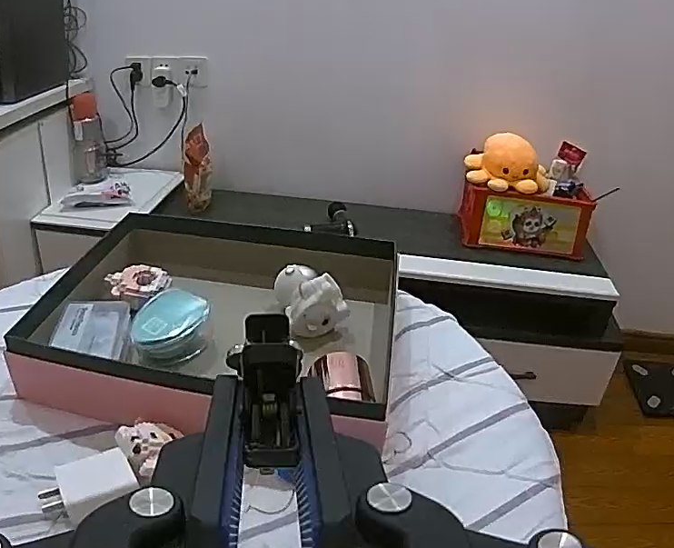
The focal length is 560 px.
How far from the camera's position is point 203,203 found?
147.2 centimetres

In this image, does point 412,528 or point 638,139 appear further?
point 638,139

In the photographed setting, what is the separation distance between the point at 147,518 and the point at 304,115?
58.91 inches

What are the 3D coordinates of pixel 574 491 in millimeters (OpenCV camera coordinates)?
(586, 520, 1198)

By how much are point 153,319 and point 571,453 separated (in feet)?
4.058

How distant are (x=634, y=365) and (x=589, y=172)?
2.107 ft

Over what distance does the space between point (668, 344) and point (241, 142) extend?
1.562 m

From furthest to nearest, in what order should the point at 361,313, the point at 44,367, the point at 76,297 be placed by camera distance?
1. the point at 361,313
2. the point at 76,297
3. the point at 44,367

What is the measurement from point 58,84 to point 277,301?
1.235 metres

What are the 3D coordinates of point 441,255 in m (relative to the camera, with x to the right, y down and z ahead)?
(0.252, -0.042, 1.339)

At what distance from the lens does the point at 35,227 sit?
1.297 m

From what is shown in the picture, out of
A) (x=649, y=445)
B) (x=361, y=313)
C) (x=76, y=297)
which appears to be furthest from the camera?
(x=649, y=445)

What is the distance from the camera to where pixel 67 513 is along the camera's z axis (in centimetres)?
28.9

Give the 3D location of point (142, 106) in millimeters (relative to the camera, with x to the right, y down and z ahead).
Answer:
(-557, -486, 1504)

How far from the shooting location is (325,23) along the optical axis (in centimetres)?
136.6

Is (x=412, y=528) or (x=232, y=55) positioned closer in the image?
(x=412, y=528)

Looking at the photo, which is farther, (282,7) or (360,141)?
(360,141)

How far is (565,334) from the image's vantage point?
1.285 metres

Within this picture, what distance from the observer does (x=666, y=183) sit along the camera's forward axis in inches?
57.52

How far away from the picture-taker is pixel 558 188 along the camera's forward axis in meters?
1.380

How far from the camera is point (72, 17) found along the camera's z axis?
1393 millimetres

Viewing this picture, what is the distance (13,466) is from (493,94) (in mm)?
1407

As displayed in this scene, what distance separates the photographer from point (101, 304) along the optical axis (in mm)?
446
